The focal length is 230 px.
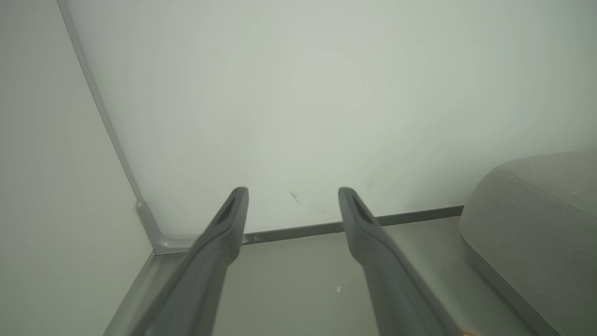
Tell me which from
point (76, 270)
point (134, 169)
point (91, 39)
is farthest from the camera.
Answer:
point (134, 169)

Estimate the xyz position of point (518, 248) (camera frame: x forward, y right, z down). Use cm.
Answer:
(45.2, 46.2, 14.7)

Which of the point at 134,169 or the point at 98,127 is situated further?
the point at 134,169

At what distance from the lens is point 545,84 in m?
0.641

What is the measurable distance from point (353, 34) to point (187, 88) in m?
0.447

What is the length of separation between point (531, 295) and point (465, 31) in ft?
2.107

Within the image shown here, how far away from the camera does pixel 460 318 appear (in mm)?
512

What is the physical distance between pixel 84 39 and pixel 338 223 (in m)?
0.880

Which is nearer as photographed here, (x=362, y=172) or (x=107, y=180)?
(x=107, y=180)

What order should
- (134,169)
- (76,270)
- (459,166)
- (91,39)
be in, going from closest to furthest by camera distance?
1. (76,270)
2. (91,39)
3. (134,169)
4. (459,166)

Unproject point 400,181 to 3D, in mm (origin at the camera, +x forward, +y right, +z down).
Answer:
(760, 342, 10)

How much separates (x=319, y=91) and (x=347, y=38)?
143mm

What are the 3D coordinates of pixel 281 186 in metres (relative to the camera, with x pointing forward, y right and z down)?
(0.727, -0.056, 0.025)

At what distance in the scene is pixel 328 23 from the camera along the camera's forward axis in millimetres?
545

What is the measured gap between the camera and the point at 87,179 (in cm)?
50.7

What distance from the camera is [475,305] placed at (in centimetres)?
54.7

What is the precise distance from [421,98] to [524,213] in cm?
37.8

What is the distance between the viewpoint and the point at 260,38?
54.8cm

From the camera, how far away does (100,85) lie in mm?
558

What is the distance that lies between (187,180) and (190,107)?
0.722ft

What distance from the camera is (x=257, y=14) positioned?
526 mm

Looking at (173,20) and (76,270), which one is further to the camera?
(173,20)

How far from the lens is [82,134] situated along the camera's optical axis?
0.505 m
